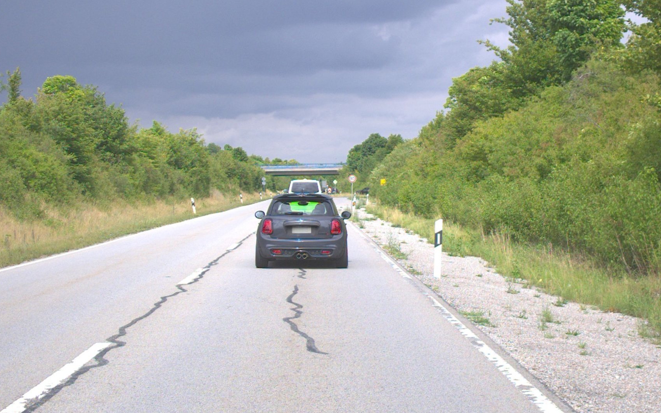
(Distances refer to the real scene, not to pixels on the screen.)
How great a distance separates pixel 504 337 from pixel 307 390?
413cm

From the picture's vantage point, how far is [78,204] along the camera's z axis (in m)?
55.8

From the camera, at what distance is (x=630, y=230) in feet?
76.5

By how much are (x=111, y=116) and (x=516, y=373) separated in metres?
64.2

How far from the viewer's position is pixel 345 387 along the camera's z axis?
10170 mm

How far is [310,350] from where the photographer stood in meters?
12.5

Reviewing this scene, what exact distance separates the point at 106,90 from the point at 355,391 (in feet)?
219

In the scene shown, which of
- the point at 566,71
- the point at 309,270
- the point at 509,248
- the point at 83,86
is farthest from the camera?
the point at 83,86

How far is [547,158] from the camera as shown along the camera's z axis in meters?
35.8

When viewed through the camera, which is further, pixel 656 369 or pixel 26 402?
pixel 656 369

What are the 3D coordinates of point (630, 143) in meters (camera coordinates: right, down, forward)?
(7.15, -1.49, 31.71)

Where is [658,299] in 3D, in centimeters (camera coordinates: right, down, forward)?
(465, 131, 1887)

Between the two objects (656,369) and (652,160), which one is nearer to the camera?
(656,369)

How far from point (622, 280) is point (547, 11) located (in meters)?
38.0

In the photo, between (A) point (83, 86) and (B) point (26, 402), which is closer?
(B) point (26, 402)

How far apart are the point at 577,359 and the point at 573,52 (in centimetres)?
3894

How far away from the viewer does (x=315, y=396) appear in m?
9.78

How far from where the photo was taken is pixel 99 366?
1134 centimetres

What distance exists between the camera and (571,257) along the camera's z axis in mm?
27899

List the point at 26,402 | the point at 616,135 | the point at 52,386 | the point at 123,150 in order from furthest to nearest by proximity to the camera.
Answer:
the point at 123,150 > the point at 616,135 > the point at 52,386 > the point at 26,402

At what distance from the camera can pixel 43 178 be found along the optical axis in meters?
53.6

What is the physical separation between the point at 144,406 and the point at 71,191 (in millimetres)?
46117

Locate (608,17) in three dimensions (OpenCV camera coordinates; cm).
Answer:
(1056, -713, 5045)
